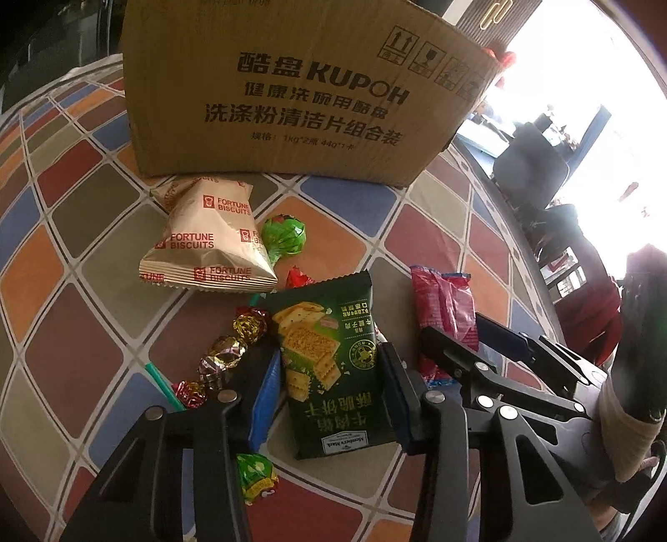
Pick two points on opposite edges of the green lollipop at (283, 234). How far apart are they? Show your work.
Actual span ≈ 2.3 cm
Edge pixels: (277, 215), (291, 254)
Span in pixels = √((291 - 277)² + (254 - 215)²) = 41 px
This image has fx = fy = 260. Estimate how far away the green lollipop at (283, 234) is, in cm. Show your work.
Distance = focal length × actual span / span in pixels = 260 × 2.3 / 41 = 14.6 cm
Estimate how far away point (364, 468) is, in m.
0.113
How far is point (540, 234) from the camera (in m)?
0.422
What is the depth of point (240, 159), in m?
0.154
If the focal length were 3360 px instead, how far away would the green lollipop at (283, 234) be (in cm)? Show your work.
Distance = focal length × actual span / span in pixels = 3360 × 2.3 / 41 = 188.5 cm
